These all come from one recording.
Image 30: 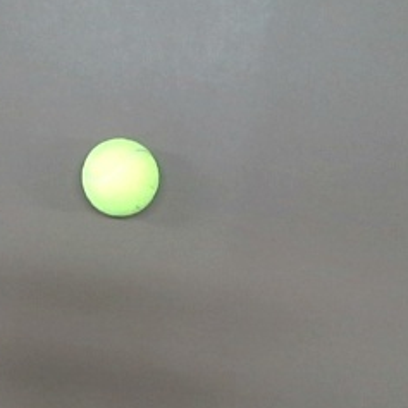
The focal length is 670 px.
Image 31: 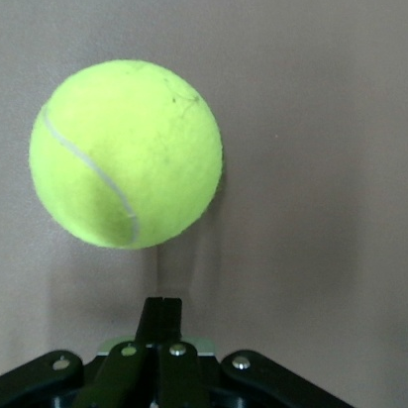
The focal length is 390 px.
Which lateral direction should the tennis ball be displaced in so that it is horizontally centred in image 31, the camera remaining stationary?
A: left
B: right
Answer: B
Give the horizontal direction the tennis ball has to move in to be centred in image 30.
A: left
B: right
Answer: B
